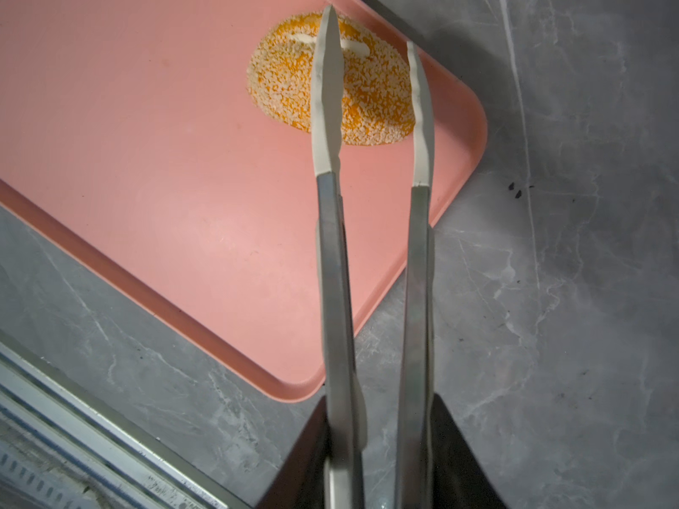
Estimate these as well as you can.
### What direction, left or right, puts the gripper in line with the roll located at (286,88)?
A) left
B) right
A)

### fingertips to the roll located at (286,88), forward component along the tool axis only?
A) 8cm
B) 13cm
B)

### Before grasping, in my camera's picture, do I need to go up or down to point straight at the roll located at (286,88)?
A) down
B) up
B)

